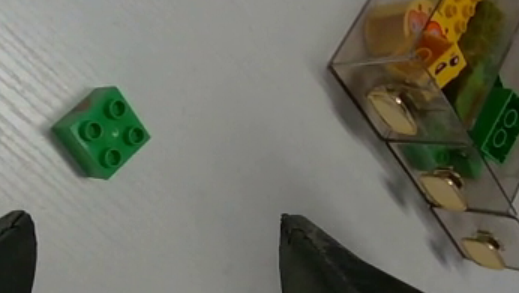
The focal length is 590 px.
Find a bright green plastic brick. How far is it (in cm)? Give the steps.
Location: (102, 131)
Edge pixels: (73, 156), (131, 109)
Apparent size = sqrt((131 - 73)^2 + (156 - 109)^2) = 75 px
True size: about 3.5 cm
Depth = focal length * true size / apparent size = 590 * 3.5 / 75 = 27.5 cm
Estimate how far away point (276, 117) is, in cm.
36.1
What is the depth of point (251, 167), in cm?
35.2
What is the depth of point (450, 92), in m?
0.40
